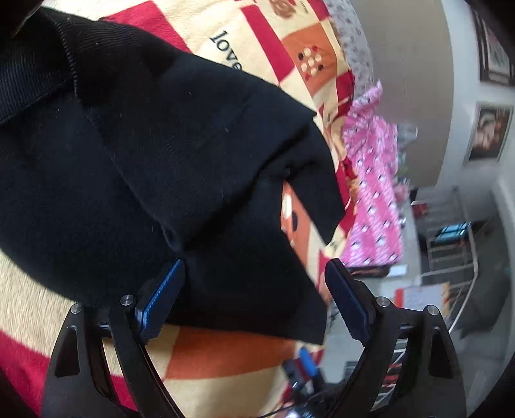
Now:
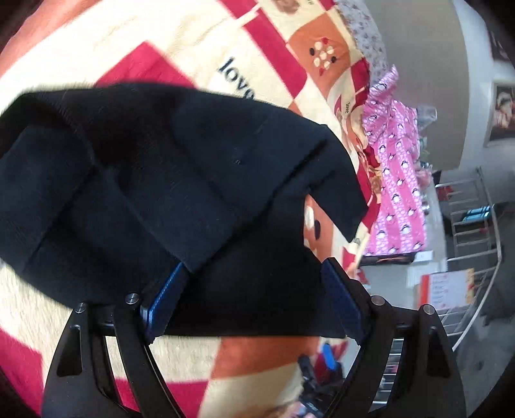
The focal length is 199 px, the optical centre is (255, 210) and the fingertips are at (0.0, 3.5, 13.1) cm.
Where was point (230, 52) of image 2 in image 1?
[225, 27]
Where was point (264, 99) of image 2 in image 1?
[252, 73]
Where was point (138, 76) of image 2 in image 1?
[136, 25]
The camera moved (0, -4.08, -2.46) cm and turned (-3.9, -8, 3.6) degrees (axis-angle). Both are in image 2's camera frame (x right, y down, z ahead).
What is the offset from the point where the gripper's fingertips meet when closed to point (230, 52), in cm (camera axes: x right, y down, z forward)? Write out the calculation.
In image 1: (225, 27)
Lens distortion: too large to triangulate
Estimated depth ~ 16.0 cm
Right of the camera ~ -2.6 cm
Down from the camera ~ -16.8 cm
Offset = (right, down, depth) - fingertips = (-2.6, -16.8, 16.0) - (0.0, 3.5, 13.1) = (-2.6, -20.3, 2.9) cm
Is that point where the fingertips would close? no
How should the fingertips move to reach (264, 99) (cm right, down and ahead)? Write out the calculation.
In image 1: (252, 73)
Lens distortion: too large to triangulate
Estimated depth ~ 20.6 cm
Right of the camera ~ 1.1 cm
Down from the camera ~ -12.9 cm
Offset = (right, down, depth) - fingertips = (1.1, -12.9, 20.6) - (0.0, 3.5, 13.1) = (1.1, -16.4, 7.5) cm
Is that point where the fingertips would close? no
